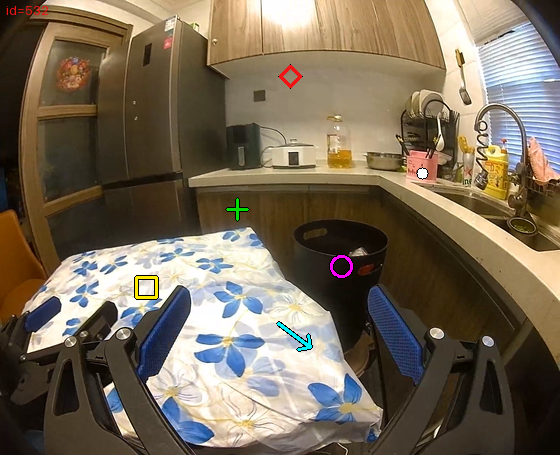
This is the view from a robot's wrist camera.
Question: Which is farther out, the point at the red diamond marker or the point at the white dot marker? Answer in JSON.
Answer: {"result": "point at the red diamond marker"}

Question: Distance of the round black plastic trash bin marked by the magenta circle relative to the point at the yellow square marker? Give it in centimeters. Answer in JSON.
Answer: {"result_cm": 41.4}

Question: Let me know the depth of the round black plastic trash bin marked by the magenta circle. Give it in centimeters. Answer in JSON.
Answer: {"result_cm": 38.7}

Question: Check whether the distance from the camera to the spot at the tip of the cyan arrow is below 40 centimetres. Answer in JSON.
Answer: {"result": true}

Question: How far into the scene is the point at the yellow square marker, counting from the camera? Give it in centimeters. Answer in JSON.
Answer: {"result_cm": 40.5}

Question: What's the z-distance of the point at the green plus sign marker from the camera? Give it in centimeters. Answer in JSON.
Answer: {"result_cm": 111.0}

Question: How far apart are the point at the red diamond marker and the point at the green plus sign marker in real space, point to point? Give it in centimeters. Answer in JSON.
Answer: {"result_cm": 105.4}

